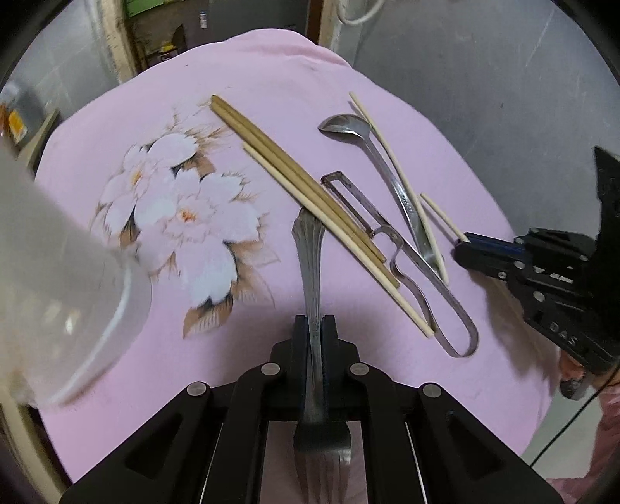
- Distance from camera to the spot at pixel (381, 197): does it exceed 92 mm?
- yes
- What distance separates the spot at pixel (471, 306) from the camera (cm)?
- Roughly 13.4 cm.
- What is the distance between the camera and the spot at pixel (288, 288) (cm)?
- Close to 12.9 cm.
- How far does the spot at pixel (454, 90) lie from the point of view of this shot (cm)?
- The depth is 48.4 cm.
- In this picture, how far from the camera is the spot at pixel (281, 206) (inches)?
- Looks like 5.9 in.
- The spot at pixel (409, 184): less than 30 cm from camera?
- yes
